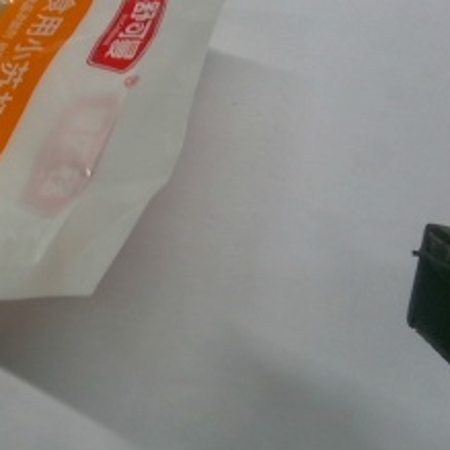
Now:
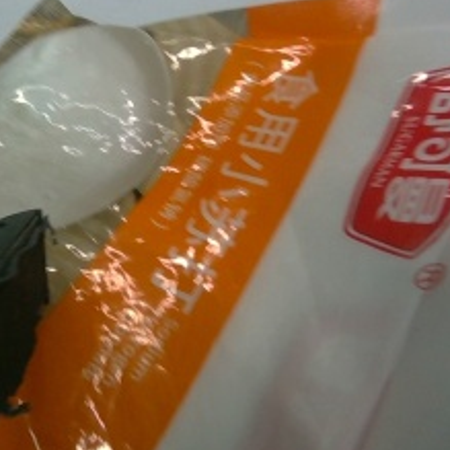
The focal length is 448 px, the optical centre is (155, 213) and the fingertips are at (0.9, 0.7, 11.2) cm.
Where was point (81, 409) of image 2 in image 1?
out of view
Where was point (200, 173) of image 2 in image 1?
[0, 52]
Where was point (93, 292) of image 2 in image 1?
out of view
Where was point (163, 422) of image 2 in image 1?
out of view
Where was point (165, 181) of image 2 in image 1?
out of view
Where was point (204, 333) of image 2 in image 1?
[7, 127]
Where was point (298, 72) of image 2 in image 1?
out of view
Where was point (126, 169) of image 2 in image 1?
out of view
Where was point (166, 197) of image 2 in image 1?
out of view
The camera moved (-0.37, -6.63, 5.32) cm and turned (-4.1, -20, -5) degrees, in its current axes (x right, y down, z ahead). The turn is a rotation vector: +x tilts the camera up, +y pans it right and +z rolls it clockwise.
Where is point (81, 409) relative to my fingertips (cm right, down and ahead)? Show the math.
Match in image 1: out of view, so can't triangulate
Depth ~ 10.0 cm
Right of the camera = (x - centre x) * depth / focal length = (81 - 155) * 10.0 / 448 = -1.7 cm
Down from the camera = (y - centre y) * depth / focal length = (409 - 213) * 10.0 / 448 = 4.4 cm
Offset = (right, down, depth) - fingertips = (-1.7, 4.4, 10.0) - (0.9, 0.7, 11.2) = (-2.6, 3.7, -1.2) cm
If I closed now, would that point be between the fingertips? no
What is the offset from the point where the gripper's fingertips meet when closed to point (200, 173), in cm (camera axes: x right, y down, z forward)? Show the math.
Match in image 1: (0, 52)
Lens distortion: small
With the camera's turn undone = (0, 52) rotated by (4.1, 20, 5) degrees = (175, 18)
Parallax in y = 18 - 173 = -155 px
Pixels from centre = 18 - 213 = -195 px
Depth = (focal length * move down - pixels from centre * move ahead) / parallax = (448 * (-6.63) - (-195) * 5.32) / (-155) = (-2970.24 - (-1037.4)) / (-155) = -1932.84 / (-155) = 12.5 cm
Right of the camera = (x - centre x) * depth / focal length = (200 - 155) * 12.5 / 448 = 1.3 cm
Down from the camera = (y - centre y) * depth / focal length = (173 - 213) * 12.5 / 448 = -1.1 cm
Offset = (right, down, depth) - fingertips = (1.3, -1.1, 12.5) - (0.9, 0.7, 11.2) = (0.4, -1.8, 1.3) cm
If I closed now, would that point be between the fingertips? no
